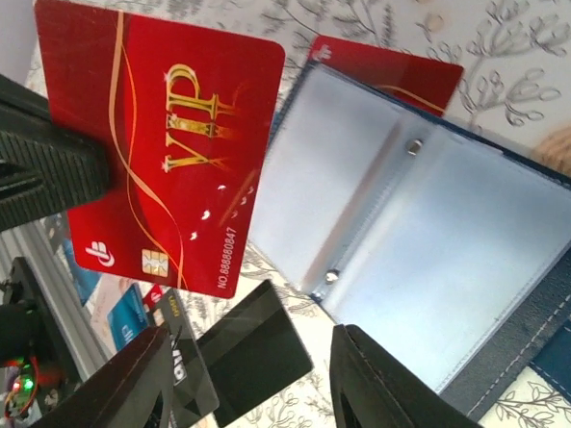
Does nudging the red card located at (163, 86) toward the left edge of the picture mean closing in on the wallet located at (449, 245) sideways?
Answer: no
Would a rule saying the gripper must be to the right of the wallet, in the camera's view, be satisfied?
Answer: no
Starting from the centre of the picture, which direction leads toward the red card located at (163, 86), right or left?
Answer: left
If you index the photo as a matrix with rows counted from the top, does the red card located at (163, 86) sit in a later row than the wallet?
Answer: no
After exchanging the positions of the red card located at (163, 86) and the wallet, would the camera see the wallet as the more distant of the two?
Answer: no
Picture a shutter sliding up over the image from the bottom. Which gets covered first: the wallet or the red card located at (163, 86)?
Answer: the wallet
